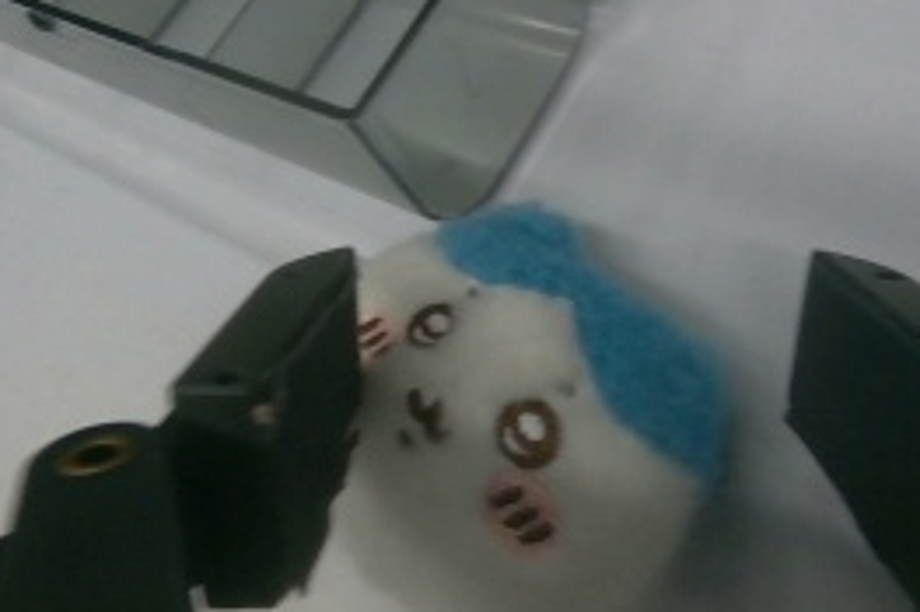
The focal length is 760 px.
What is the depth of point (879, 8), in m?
0.144
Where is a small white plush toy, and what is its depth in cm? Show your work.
Position in the image: (533, 424)
Edge pixels: (362, 408), (720, 444)
Size in pixels = √((720 - 362)² + (444 - 408)²) = 360 px
Actual size ≈ 4.8 cm
Depth = focal length · actual size / size in pixels = 760 · 4.8 / 360 = 10.1 cm
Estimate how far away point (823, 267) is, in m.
0.090
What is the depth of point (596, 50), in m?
0.160
